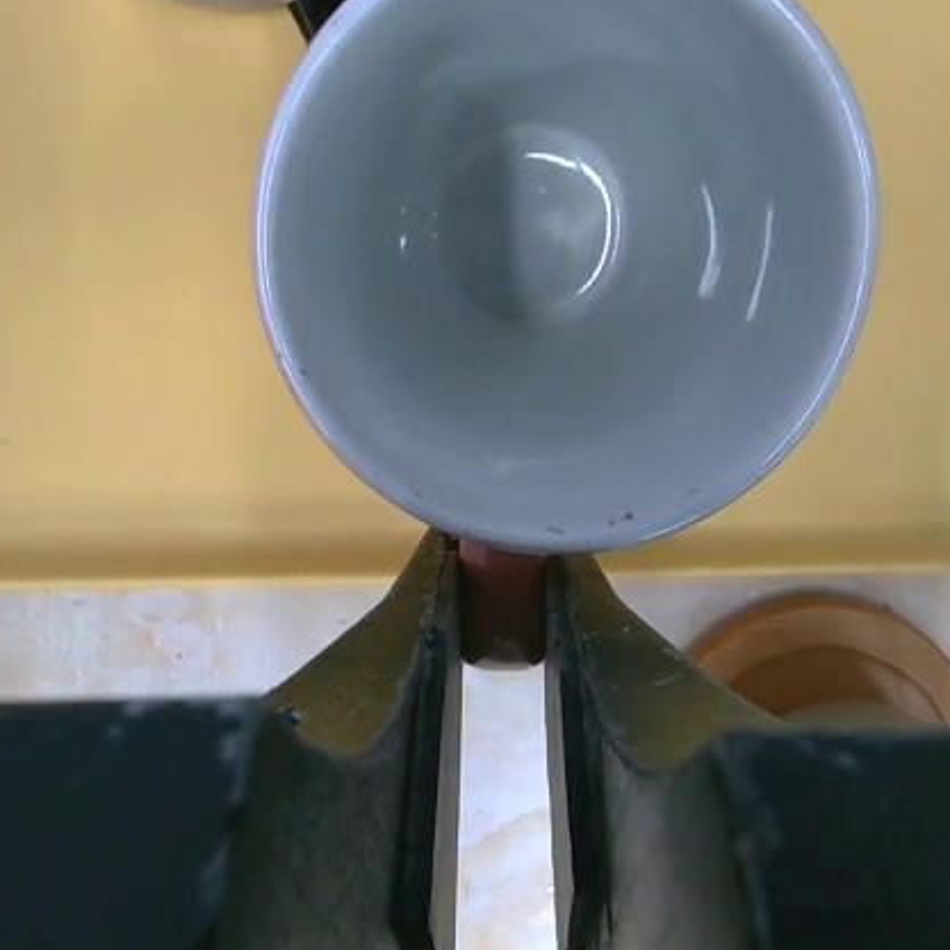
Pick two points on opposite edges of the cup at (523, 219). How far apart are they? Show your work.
Real size ≈ 6.6 cm
Edges: (256, 216), (875, 225)
Size in the image = √((875 - 256)² + (225 - 216)²) = 619 px
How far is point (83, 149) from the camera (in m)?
0.191
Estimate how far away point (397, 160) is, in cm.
11.4
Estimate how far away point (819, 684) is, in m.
0.211
